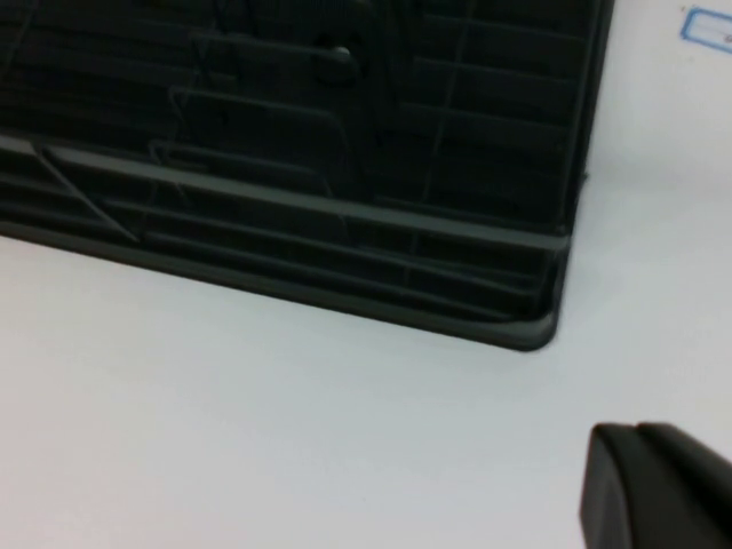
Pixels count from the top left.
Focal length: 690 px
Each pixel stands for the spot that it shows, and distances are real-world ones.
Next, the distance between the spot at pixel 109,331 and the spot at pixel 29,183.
Approx. 94 mm.
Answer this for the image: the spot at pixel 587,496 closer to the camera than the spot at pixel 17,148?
Yep.
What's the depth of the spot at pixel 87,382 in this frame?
Approx. 361 mm.
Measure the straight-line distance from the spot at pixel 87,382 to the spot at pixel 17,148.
Approx. 131 mm.
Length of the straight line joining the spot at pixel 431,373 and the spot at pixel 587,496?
Approx. 229 mm.
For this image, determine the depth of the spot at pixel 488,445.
Approx. 333 mm.
